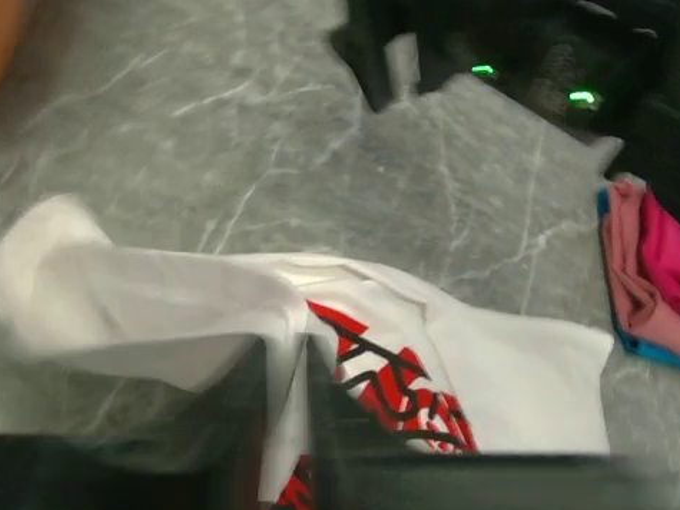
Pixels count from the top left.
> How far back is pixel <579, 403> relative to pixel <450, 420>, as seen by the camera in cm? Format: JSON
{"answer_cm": 14}
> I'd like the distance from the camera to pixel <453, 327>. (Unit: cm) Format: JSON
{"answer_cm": 51}
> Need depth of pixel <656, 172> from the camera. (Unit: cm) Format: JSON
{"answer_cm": 26}
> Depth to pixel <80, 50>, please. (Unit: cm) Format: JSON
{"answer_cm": 38}
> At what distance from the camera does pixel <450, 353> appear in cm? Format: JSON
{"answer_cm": 49}
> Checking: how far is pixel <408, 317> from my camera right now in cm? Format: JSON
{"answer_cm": 48}
